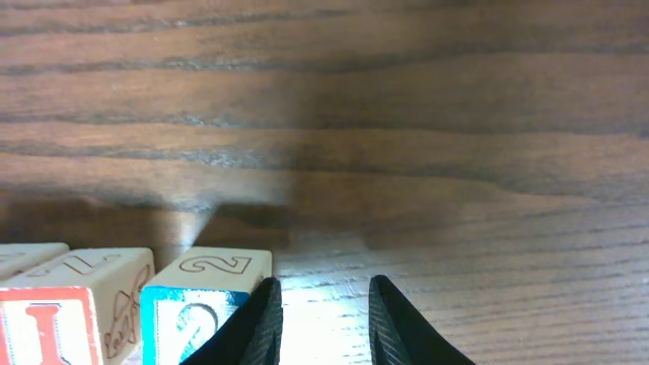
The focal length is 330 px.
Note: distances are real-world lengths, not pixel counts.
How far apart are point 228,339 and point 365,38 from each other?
9.3 centimetres

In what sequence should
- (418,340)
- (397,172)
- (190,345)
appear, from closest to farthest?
1. (418,340)
2. (190,345)
3. (397,172)

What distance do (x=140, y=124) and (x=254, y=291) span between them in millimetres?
69

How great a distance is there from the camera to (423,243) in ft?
0.37

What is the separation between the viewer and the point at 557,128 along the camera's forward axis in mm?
106

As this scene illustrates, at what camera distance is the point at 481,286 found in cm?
11.3

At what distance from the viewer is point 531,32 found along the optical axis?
0.337ft

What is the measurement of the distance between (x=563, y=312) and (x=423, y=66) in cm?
9.8

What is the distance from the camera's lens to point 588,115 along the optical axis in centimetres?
10.5

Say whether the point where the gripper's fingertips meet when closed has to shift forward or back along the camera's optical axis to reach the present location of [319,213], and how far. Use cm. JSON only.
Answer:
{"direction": "forward", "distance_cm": 1.8}

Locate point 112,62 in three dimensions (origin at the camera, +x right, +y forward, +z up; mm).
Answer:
(-70, 109, 40)

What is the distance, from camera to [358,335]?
117mm

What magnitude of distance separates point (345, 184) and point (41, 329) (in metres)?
0.10

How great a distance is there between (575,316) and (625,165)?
54mm

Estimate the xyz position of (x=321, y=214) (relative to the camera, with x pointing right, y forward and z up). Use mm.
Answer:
(0, 112, -11)

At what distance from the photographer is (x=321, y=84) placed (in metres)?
0.11

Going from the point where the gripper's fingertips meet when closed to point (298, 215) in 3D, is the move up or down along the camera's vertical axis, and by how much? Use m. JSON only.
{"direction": "up", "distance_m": 0.023}

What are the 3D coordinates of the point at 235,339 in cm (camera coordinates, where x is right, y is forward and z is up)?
(-1.7, 6.6, -3.2)

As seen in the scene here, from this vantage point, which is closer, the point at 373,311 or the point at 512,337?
the point at 373,311

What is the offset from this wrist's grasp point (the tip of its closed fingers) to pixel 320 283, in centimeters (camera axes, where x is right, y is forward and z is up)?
(0.0, 2.1, -0.1)

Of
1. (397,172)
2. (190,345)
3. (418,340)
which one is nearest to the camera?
(418,340)

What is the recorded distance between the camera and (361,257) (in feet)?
0.37

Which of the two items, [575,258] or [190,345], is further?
[575,258]

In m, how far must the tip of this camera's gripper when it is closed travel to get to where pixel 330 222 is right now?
0.03

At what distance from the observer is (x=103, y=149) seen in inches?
4.42

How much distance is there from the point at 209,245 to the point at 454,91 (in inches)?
3.84

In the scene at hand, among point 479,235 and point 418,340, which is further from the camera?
point 479,235
